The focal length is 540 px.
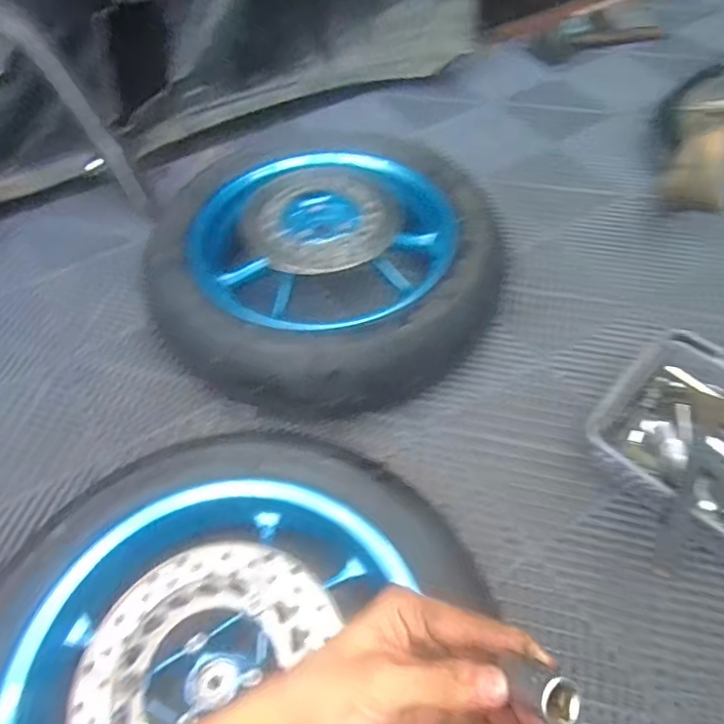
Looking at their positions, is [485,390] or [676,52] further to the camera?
[676,52]

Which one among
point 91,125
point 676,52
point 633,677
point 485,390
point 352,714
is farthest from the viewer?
point 676,52

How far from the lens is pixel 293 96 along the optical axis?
46.18 inches

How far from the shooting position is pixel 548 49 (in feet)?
4.102

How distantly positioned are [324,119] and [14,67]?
0.582 metres

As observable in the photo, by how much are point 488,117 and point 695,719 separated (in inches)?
43.24

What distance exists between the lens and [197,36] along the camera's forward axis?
0.999 m

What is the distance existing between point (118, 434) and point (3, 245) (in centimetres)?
49.6

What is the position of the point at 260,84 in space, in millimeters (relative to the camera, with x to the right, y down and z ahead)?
(-210, -571, 1121)

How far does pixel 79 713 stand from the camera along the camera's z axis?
1.433 ft

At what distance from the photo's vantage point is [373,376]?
0.673m

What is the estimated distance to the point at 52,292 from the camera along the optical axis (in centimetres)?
91.3

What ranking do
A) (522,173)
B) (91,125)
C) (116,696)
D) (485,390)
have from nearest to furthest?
(116,696) → (485,390) → (91,125) → (522,173)

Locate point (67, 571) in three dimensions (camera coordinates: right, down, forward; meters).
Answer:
(-0.286, 0.204, 0.530)

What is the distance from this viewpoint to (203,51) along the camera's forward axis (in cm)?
101.8

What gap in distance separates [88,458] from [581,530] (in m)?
0.634

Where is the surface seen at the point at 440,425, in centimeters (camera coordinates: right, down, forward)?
(10.6, 8.7, 73.8)

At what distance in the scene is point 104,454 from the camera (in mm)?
731

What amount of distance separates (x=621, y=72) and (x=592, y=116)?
17.4 centimetres

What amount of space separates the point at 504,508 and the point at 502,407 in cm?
14.7

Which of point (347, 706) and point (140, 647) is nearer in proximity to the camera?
point (347, 706)

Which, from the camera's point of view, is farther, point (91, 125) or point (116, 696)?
point (91, 125)

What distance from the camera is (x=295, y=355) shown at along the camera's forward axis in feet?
2.088
